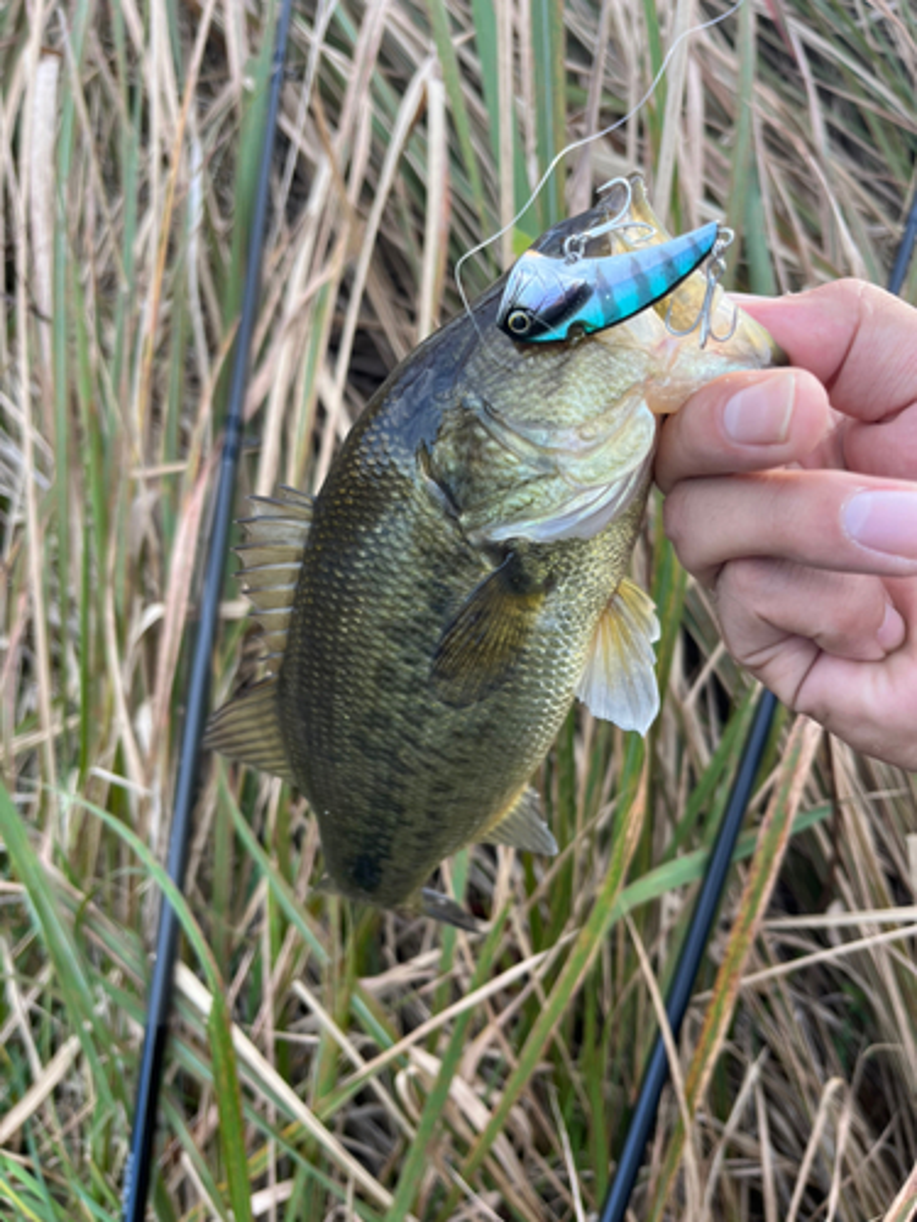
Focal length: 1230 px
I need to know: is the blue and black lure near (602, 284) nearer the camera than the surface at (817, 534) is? yep
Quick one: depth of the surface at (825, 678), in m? 0.348 metres
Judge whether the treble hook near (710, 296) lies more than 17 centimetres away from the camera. yep
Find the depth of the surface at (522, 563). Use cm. 29.3 centimetres
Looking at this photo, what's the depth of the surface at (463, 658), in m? 0.300 metres
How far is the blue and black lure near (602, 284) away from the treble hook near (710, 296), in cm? 2.8 centimetres
